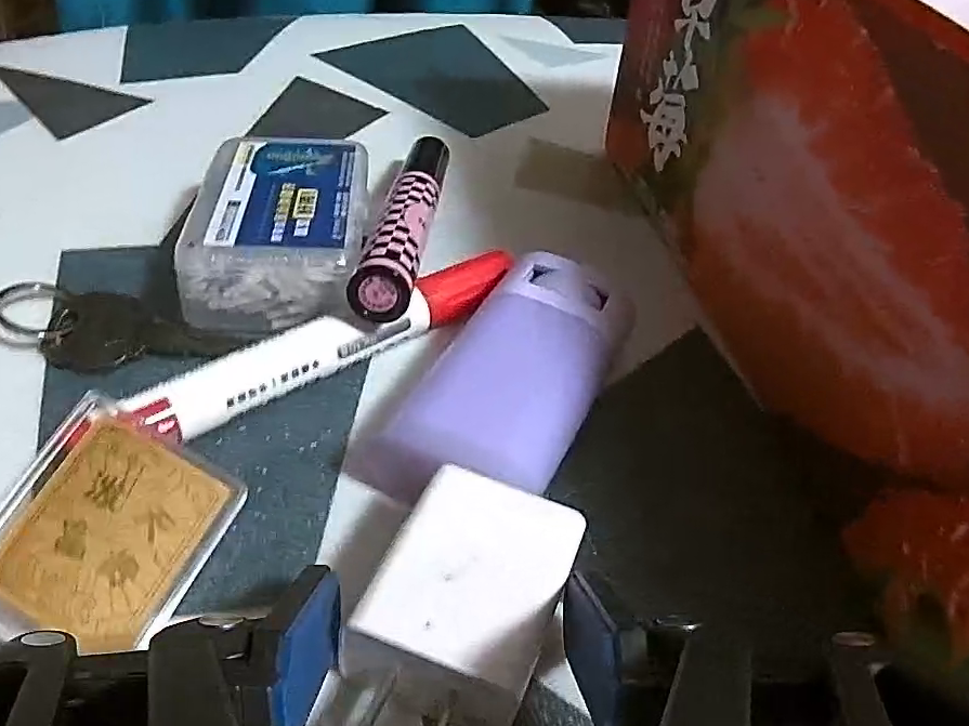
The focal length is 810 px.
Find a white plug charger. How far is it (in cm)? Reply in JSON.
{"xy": [466, 595], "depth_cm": 14.0}
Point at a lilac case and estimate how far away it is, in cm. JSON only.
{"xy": [496, 378], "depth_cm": 19.5}
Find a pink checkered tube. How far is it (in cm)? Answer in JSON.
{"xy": [398, 233], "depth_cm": 22.2}
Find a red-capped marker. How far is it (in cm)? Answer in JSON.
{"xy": [313, 356], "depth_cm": 20.8}
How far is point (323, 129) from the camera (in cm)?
33.2
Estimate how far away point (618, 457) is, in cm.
21.0
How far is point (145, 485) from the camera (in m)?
0.170
